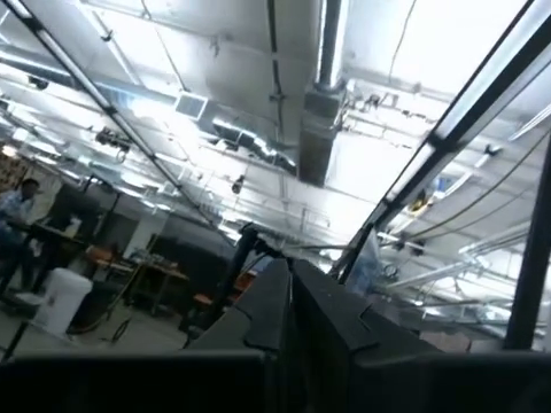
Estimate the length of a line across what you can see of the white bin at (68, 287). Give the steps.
Physical span ≈ 36.2 cm
Edges: (45, 294), (76, 309)
Apparent span = √((76 - 45)² + (309 - 294)²) = 34 px
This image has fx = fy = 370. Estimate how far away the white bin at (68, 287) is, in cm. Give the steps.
Distance = focal length × physical span / apparent span = 370 × 36.2 / 34 = 393.9 cm
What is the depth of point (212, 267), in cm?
540.9
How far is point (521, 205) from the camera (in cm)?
378.0
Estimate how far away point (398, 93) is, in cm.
299.6
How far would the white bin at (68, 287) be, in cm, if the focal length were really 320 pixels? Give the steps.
Distance = focal length × physical span / apparent span = 320 × 36.2 / 34 = 340.7 cm
